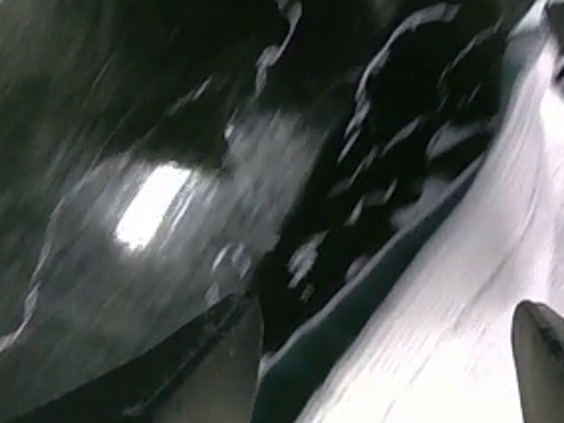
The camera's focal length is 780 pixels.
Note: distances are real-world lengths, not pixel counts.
- the spot at pixel (457,106) → the spot at pixel (153,157) length: 2.6 inches
- the spot at pixel (6,265) → the spot at pixel (96,86) length: 1.8 inches
- the spot at pixel (48,215) → the spot at pixel (143,211) length: 0.8 inches
- distance camera to the spot at pixel (96,86): 6.2 inches
- depth at the spot at pixel (48,215): 6.8 inches
